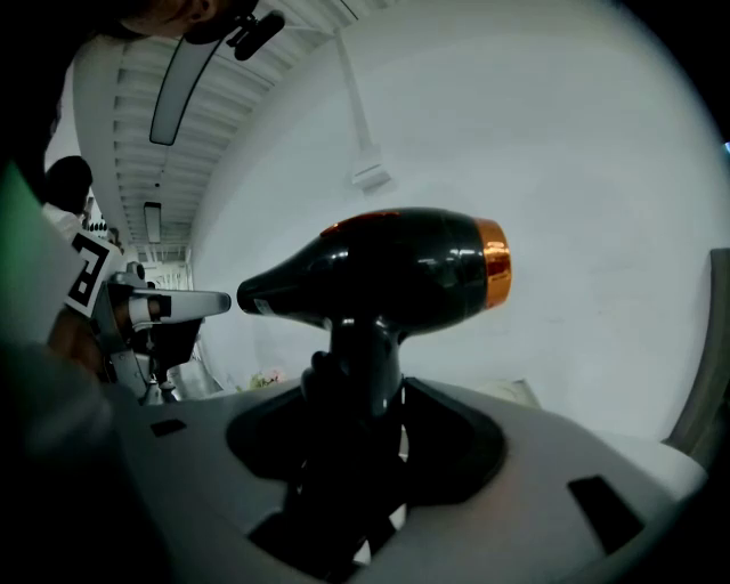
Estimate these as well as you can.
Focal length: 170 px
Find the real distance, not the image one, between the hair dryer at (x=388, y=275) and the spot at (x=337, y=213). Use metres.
Close to 0.429 m.
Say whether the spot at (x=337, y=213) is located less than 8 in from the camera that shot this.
no
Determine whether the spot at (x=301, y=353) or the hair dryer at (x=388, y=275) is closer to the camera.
The hair dryer at (x=388, y=275) is nearer.
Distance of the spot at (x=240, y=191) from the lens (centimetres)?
Its depth is about 79.3 cm.
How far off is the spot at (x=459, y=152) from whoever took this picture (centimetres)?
It's roughly 28.2 cm from the lens.
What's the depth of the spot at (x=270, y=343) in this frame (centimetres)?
It's about 69.1 cm away.
